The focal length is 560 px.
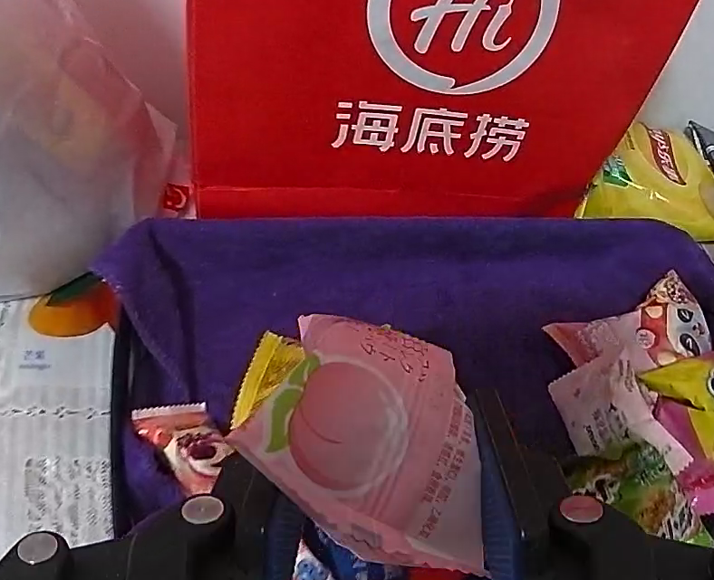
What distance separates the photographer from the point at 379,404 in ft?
0.32

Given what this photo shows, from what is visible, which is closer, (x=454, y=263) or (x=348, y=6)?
(x=348, y=6)

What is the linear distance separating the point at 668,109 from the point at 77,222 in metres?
0.47

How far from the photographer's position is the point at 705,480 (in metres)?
0.22

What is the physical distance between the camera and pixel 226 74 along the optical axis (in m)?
0.21

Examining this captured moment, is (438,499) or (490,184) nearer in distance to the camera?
(438,499)

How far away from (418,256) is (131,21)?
0.720 ft

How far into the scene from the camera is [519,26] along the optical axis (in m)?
0.21

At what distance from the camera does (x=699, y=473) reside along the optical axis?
214mm

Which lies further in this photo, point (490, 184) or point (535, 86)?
point (490, 184)

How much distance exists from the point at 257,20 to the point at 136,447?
0.562 feet

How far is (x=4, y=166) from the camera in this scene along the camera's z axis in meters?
0.18

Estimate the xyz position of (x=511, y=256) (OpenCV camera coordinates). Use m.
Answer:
(0.090, -0.019, 0.314)

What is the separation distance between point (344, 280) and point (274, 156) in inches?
3.05

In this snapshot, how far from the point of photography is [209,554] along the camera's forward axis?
72 millimetres

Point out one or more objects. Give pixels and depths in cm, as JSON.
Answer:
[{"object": "pink peach packet", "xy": [372, 441], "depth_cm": 9.3}, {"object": "purple cloth", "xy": [400, 278], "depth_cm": 30.1}]

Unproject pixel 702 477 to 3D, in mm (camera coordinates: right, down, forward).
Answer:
(161, 91, 216)

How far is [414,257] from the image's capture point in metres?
0.30
